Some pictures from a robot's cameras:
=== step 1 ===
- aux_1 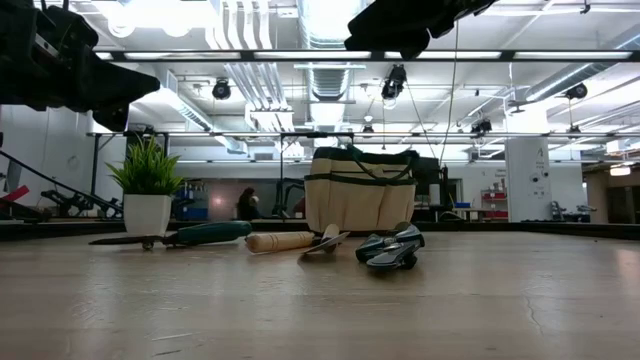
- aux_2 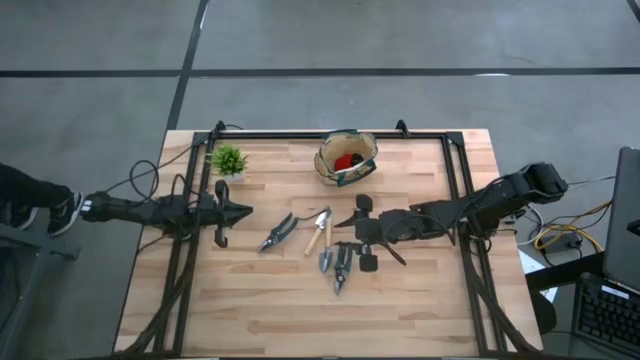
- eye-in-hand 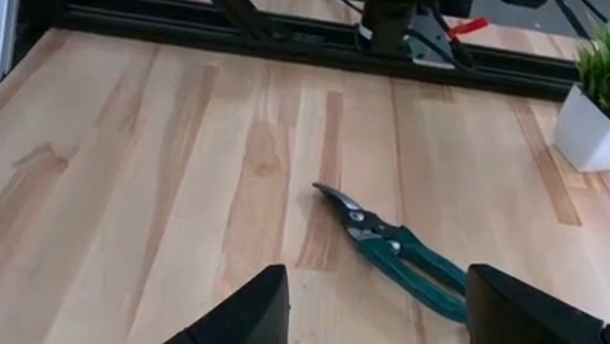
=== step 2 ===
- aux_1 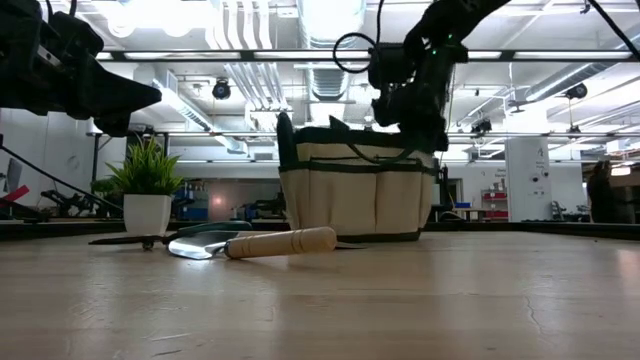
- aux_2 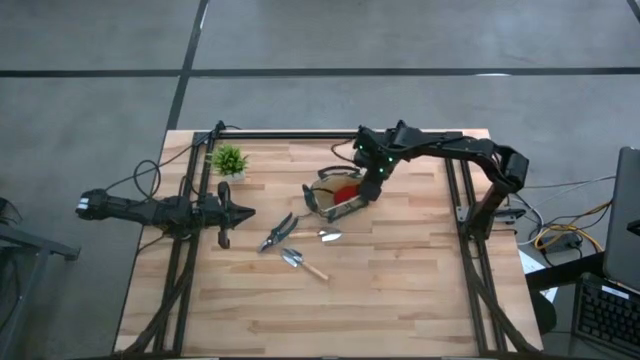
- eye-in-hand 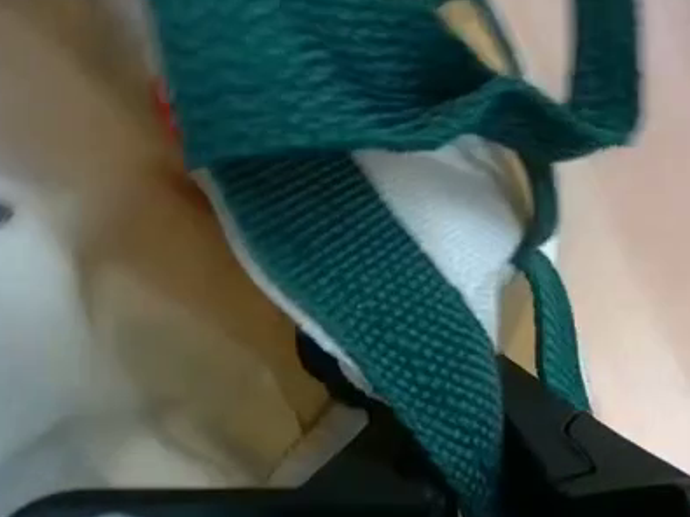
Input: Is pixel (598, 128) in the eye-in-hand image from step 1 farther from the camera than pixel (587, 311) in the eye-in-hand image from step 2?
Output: Yes
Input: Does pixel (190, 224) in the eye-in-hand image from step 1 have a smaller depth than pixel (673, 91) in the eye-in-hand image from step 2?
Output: No
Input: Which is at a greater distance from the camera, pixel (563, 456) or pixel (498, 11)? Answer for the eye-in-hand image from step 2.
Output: pixel (498, 11)
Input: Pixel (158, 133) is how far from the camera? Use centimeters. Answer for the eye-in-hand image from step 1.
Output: 44.8
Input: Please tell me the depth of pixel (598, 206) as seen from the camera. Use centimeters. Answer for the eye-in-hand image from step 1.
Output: 44.1
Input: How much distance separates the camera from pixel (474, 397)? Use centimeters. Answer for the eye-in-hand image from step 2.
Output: 7.3
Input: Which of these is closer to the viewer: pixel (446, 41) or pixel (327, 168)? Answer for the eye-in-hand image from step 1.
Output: pixel (327, 168)
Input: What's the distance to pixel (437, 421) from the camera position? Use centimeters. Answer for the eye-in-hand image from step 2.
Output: 7.0
